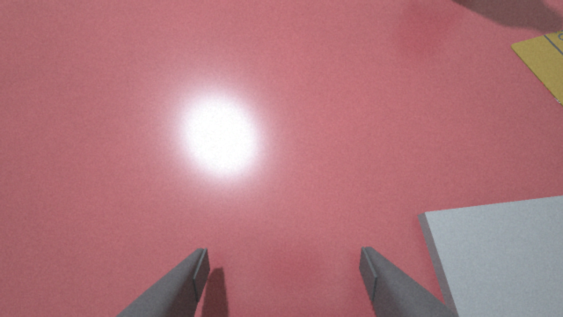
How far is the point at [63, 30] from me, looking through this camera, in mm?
209 mm.
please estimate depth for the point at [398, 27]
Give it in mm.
195 mm.
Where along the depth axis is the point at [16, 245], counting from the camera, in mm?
143 mm.
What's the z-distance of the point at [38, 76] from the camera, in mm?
191 mm.
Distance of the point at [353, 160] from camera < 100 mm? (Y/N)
N.
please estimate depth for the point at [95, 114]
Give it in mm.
176 mm.
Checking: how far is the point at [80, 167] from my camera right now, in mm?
160 mm.
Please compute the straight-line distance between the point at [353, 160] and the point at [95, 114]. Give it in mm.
178 mm.
